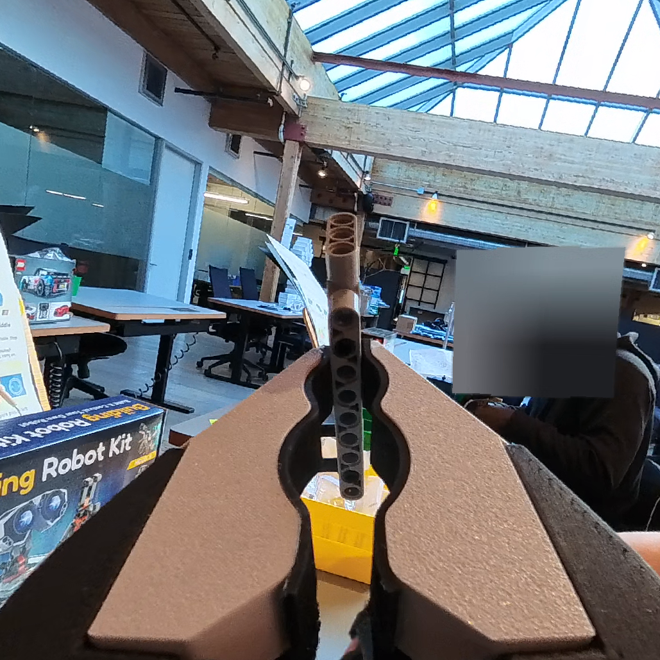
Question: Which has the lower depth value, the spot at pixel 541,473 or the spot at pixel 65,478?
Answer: spot at pixel 541,473

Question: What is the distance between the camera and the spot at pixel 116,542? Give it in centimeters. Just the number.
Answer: 8

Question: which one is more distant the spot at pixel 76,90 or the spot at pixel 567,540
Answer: spot at pixel 76,90

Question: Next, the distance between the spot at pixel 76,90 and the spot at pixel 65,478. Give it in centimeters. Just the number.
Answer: 593

